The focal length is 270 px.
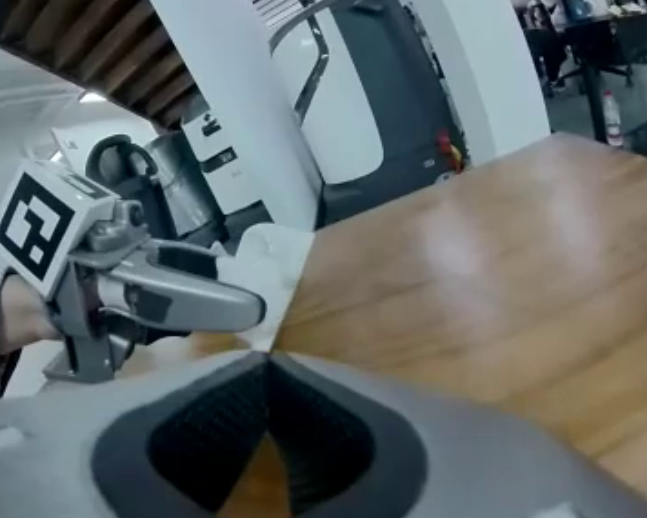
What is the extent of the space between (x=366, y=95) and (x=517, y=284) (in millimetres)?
1113

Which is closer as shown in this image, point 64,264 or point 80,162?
point 64,264

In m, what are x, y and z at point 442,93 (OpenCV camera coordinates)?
(0.567, -0.719, 1.087)

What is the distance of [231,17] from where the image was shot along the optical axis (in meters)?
1.399

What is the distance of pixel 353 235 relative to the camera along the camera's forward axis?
42.8cm

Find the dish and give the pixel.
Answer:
(271,248)

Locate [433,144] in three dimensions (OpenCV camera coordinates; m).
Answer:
(0.503, -0.490, 1.140)

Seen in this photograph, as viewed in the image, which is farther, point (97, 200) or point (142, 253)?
point (142, 253)

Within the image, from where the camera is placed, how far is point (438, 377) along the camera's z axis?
0.194 m

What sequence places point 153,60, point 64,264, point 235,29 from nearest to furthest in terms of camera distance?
point 64,264, point 235,29, point 153,60

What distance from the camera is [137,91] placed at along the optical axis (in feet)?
6.319

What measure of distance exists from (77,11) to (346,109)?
7.118 ft

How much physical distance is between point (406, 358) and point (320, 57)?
123.2cm

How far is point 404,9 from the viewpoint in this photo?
90.6cm

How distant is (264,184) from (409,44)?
88.5 cm

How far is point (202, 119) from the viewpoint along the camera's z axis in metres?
1.524

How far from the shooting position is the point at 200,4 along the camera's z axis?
977 mm

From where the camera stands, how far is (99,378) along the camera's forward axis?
15.0cm
